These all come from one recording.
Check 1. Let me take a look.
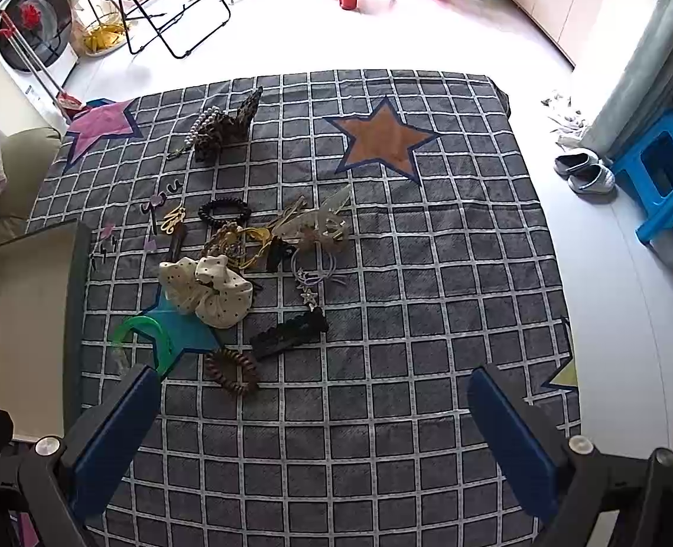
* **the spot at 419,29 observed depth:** 148 centimeters
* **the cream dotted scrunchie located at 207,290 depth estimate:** 37 centimeters
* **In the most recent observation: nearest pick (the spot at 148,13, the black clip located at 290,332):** the black clip located at 290,332
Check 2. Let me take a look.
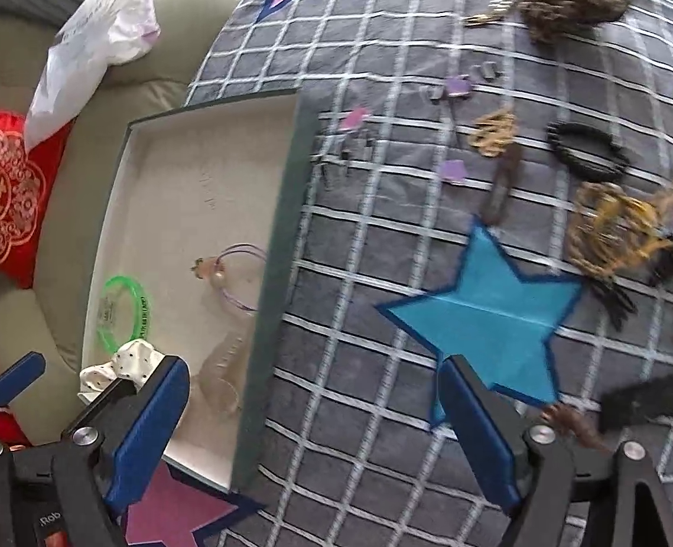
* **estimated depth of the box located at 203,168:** 30 centimeters
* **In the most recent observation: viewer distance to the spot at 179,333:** 28 centimeters
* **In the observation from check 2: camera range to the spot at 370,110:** 26 centimeters
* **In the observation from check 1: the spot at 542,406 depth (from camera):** 33 centimeters
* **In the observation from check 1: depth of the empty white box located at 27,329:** 37 centimeters
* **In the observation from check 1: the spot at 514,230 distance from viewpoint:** 41 centimeters
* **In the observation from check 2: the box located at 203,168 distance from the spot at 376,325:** 20 centimeters
